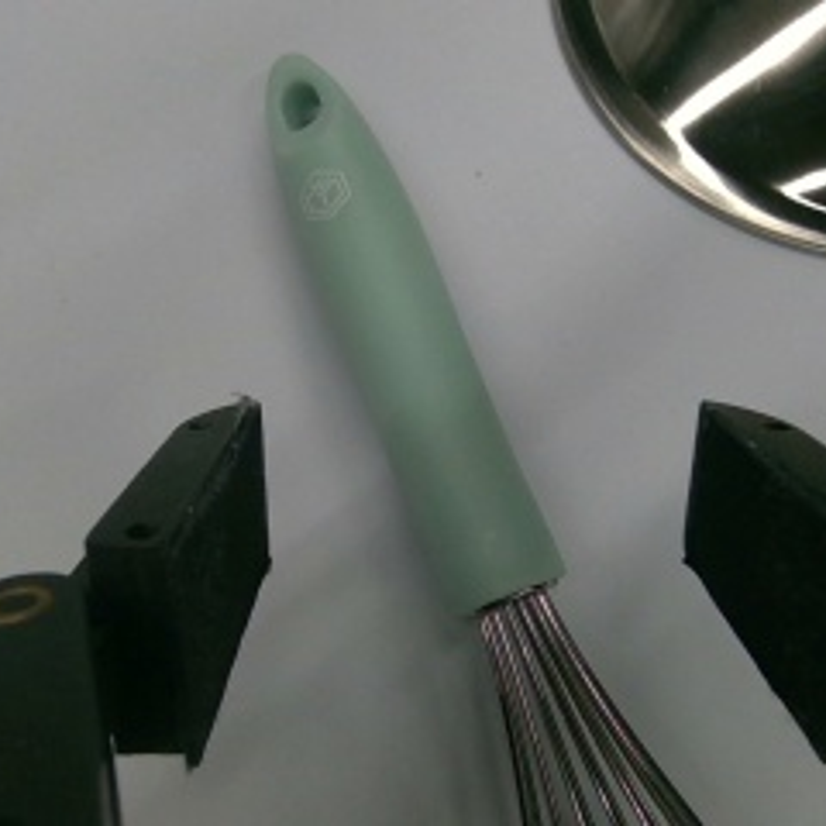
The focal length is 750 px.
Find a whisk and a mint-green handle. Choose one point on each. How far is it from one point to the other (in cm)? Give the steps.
Whisk: at (590, 776), depth ≈ 12.8 cm
Mint-green handle: at (356, 221), depth ≈ 14.7 cm
Difference across the image ≈ 10.8 cm
Depth difference = 14.7 - 12.8 = 1.9 cm
Distance = sqrt(difference across the image^2 + depth difference^2) = sqrt(10.8^2 + 1.9^2) = 11.0 cm
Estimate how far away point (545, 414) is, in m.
0.161
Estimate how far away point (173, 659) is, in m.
0.070
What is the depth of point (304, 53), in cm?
18.4
